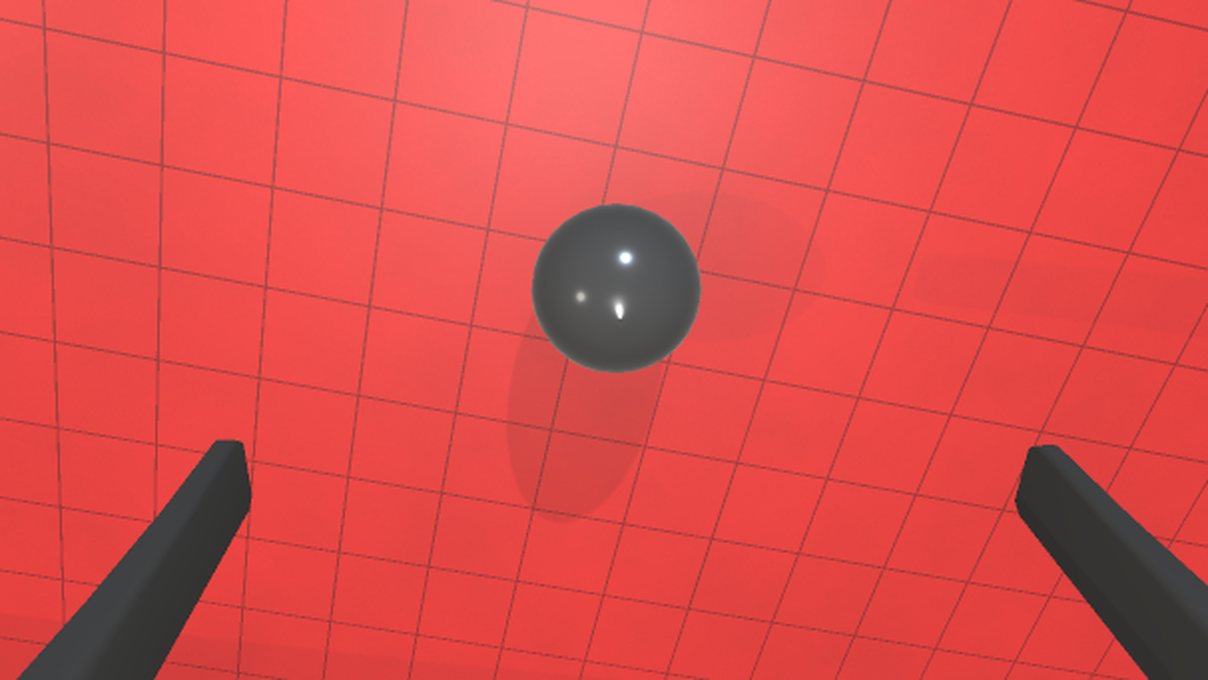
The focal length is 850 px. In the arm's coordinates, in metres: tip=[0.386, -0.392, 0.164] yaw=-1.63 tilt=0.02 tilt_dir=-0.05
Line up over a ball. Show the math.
Ball: at (616, 288)
Going straight down, the gripper lands at: (610, 284)
Gap right in the image ≈ 0.002 m
Gap up in the image ≈ -0.001 m
Image right, in the arm's axes = (cos(yaw), sin(yaw)) = (cos(-1.63), sin(-1.63)) = (-0.059, -0.998)
Image up, in the arm's axes = (-sin(yaw), cos(yaw)) = (0.998, -0.059)
Move = gap right * image right + gap up * image up = 0.002 * (-0.059, -0.998) + (-0.001) * (0.998, -0.059) = (-0.001, -0.002) m
Target = tip + move = (0.386, -0.392) + (-0.001, -0.002) = (0.385, -0.394) m
Length of the move = sqrt((-0.001)^2 + (-0.002)^2) = 0.002 m
Lined up to begin with (within 0.02 m)? 0.002 < 0.02, so yes
